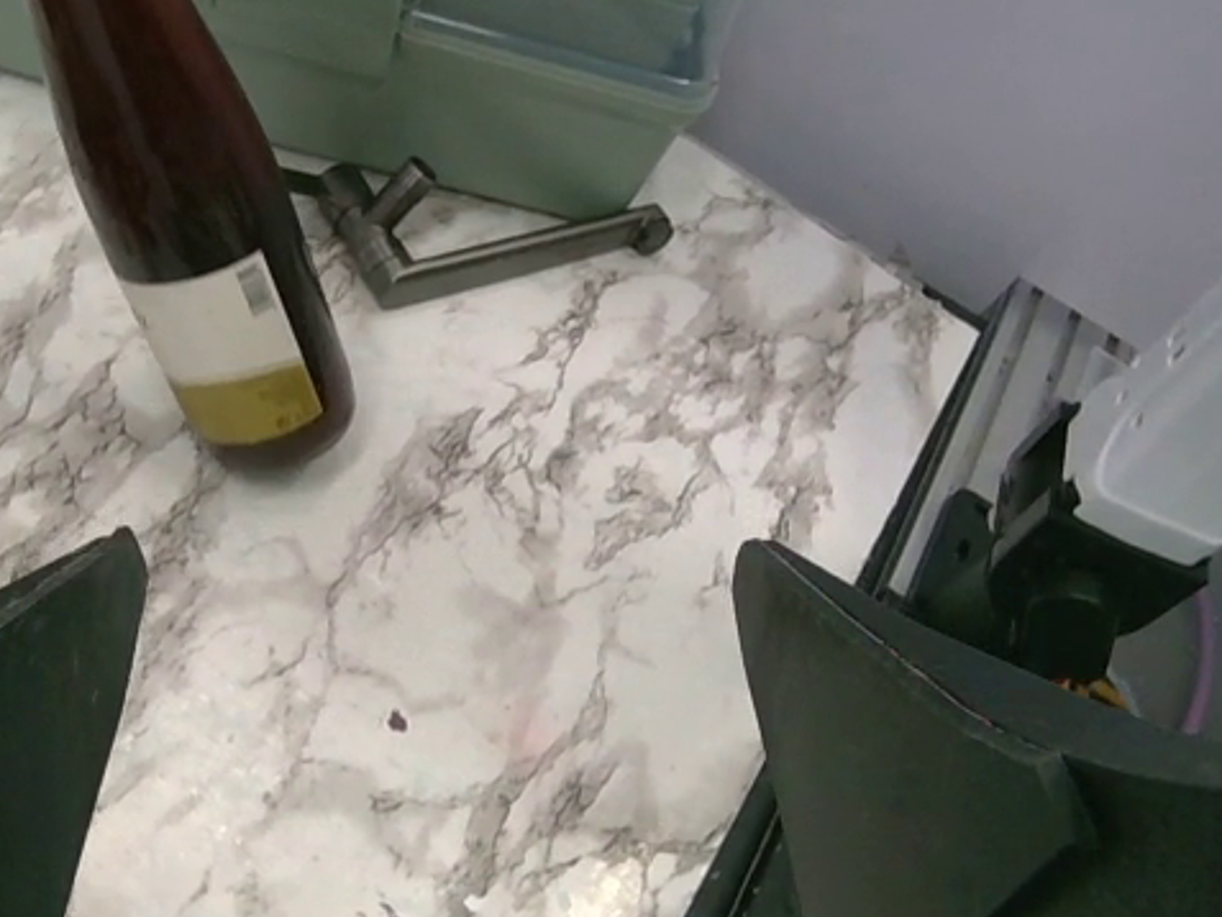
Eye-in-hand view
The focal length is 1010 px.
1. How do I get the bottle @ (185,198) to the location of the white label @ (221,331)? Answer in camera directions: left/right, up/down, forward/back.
Right by 0.005 m, then down by 0.045 m, then forward by 0.031 m.
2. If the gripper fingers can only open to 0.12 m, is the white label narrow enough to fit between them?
Yes.
